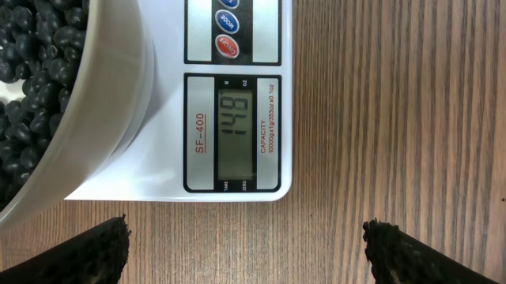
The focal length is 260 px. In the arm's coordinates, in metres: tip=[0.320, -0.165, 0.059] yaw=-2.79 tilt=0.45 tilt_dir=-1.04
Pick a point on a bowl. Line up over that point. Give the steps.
Bowl: pixel (77, 140)
Where the gripper would land: (260, 199)
Gap right in the picture ≈ -0.055 m
Gap up in the picture ≈ 0.033 m
Picture right, in the arm's axes = (cos(yaw), sin(yaw)) = (cos(-2.79), sin(-2.79)) = (-0.939, -0.344)
Picture up, in the arm's axes = (-sin(yaw), cos(yaw)) = (0.344, -0.939)
Move = gap right × picture right + gap up × picture up = -0.055 × (-0.939, -0.344) + 0.033 × (0.344, -0.939) = (0.063, -0.012) m
Target = tip + move = (0.320, -0.165) + (0.063, -0.012) = (0.383, -0.177) m
Distance to move = √(0.063² + (-0.012)²) = 0.064 m
Already lined up (within 0.02 m)? 0.064 ≥ 0.02, so no
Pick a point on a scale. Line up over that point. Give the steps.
Scale: pixel (208, 153)
Where the gripper would land: (260, 199)
Gap right in the picture ≈ -0.030 m
Gap up in the picture ≈ 0.026 m
Picture right, in the arm's axes = (cos(yaw), sin(yaw)) = (cos(-2.79), sin(-2.79)) = (-0.939, -0.344)
Picture up, in the arm's axes = (-sin(yaw), cos(yaw)) = (0.344, -0.939)
Move = gap right × picture right + gap up × picture up = -0.030 × (-0.939, -0.344) + 0.026 × (0.344, -0.939) = (0.037, -0.014) m
Target = tip + move = (0.320, -0.165) + (0.037, -0.014) = (0.357, -0.179) m
Distance to move = √(0.037² + (-0.014)²) = 0.040 m
Already lined up (within 0.02 m)? 0.040 ≥ 0.02, so no
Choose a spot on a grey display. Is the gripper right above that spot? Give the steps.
Grey display: pixel (234, 99)
Where the gripper would land: (260, 199)
Gap right in the picture ≈ -0.016 m
Gap up in the picture ≈ 0.058 m
Picture right, in the arm's axes = (cos(yaw), sin(yaw)) = (cos(-2.79), sin(-2.79)) = (-0.939, -0.344)
Picture up, in the arm's axes = (-sin(yaw), cos(yaw)) = (0.344, -0.939)
Move = gap right × picture right + gap up × picture up = -0.016 × (-0.939, -0.344) + 0.058 × (0.344, -0.939) = (0.035, -0.049) m
Target = tip + move = (0.320, -0.165) + (0.035, -0.049) = (0.355, -0.214) m
Distance to move = √(0.035² + (-0.049)²) = 0.060 m
Lined up (within 0.02 m)? 0.060 ≥ 0.02, so no
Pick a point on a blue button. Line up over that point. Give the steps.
Blue button: pixel (227, 22)
Where the gripper would land: (260, 199)
Gap right in the picture ≈ -0.020 m
Gap up in the picture ≈ 0.102 m
Picture right, in the arm's axes = (cos(yaw), sin(yaw)) = (cos(-2.79), sin(-2.79)) = (-0.939, -0.344)
Picture up, in the arm's axes = (-sin(yaw), cos(yaw)) = (0.344, -0.939)
Move = gap right × picture right + gap up × picture up = -0.020 × (-0.939, -0.344) + 0.102 × (0.344, -0.939) = (0.054, -0.089) m
Target = tip + move = (0.320, -0.165) + (0.054, -0.089) = (0.374, -0.254) m
Distance to move = √(0.054² + (-0.089)²) = 0.104 m
Already lined up (within 0.02 m)? 0.104 ≥ 0.02, so no
